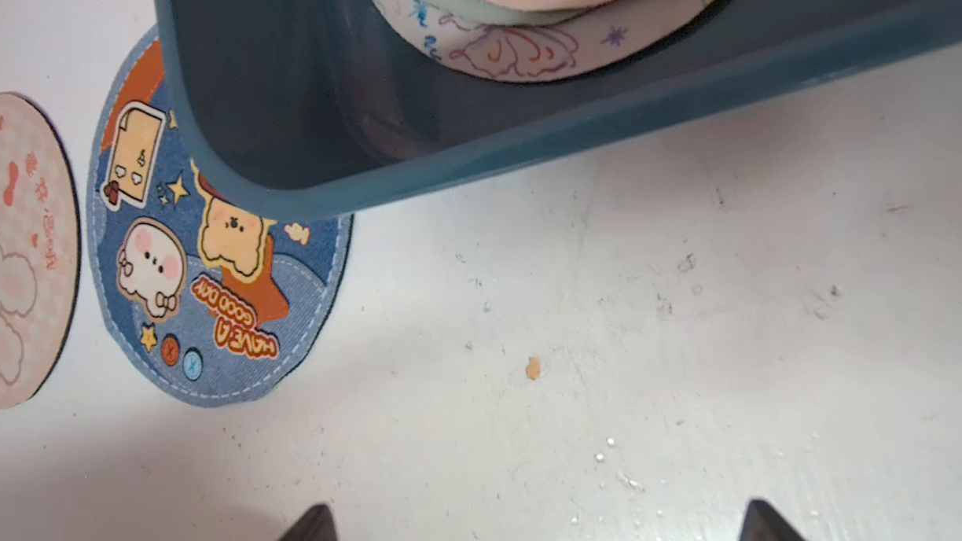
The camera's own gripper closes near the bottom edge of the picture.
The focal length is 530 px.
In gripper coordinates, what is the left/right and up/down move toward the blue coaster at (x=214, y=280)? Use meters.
0.155 metres to the left, 0.042 metres down
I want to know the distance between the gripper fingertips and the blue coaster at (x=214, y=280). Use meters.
0.219 metres
